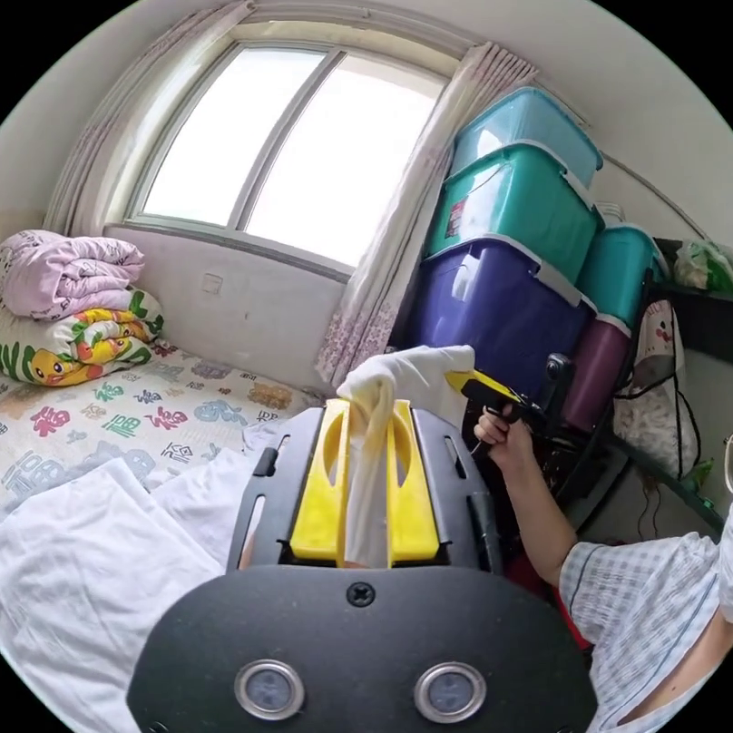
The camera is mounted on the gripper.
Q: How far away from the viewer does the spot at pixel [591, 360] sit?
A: 54.3 centimetres
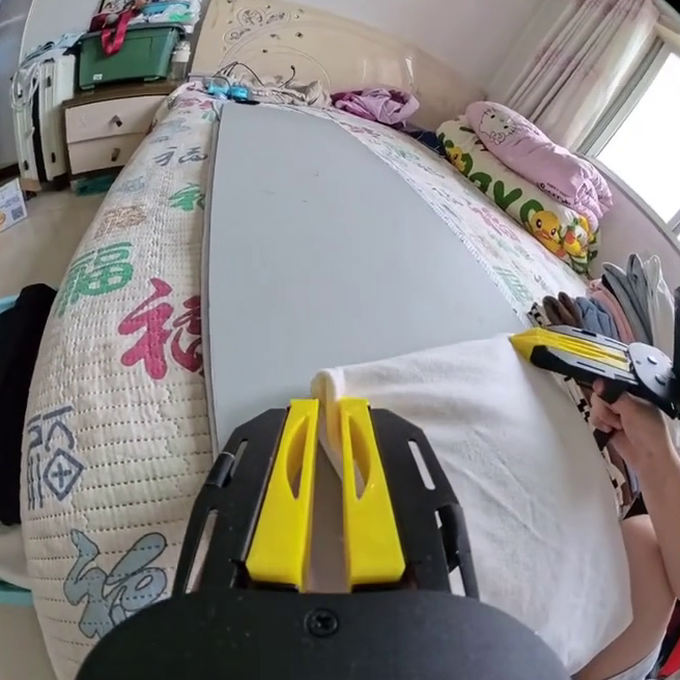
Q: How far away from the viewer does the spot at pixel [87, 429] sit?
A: 14.2 centimetres
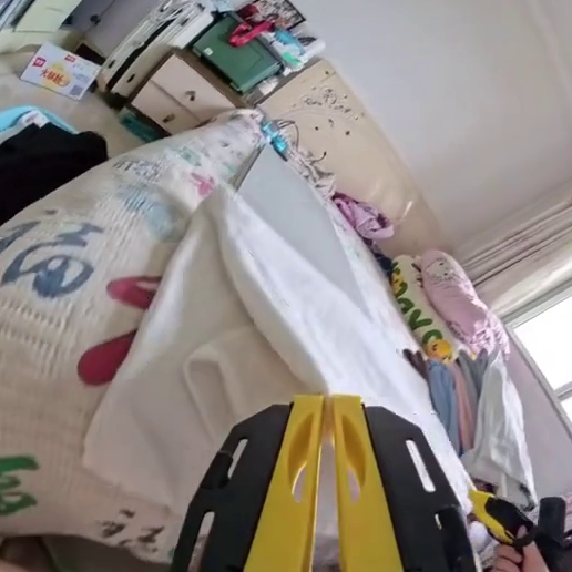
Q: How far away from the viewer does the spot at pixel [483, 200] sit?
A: 244.2 centimetres
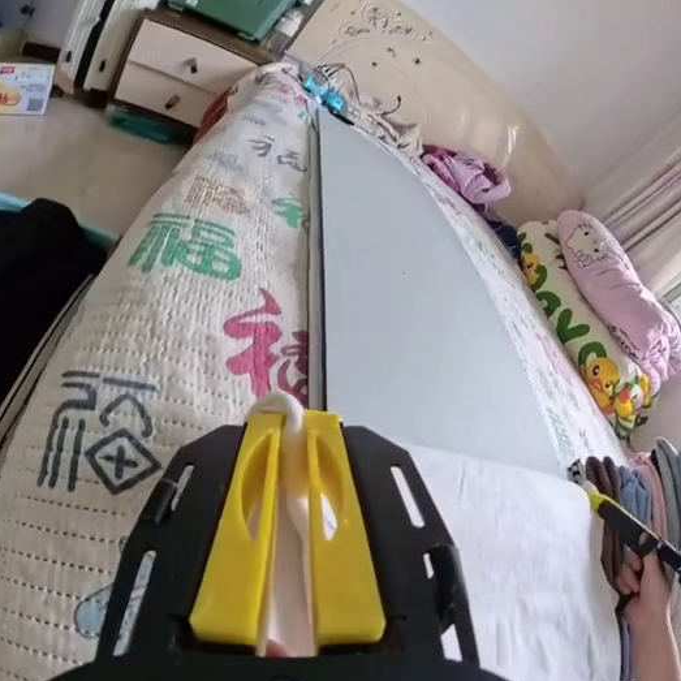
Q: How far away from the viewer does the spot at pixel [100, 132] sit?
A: 116.6 centimetres
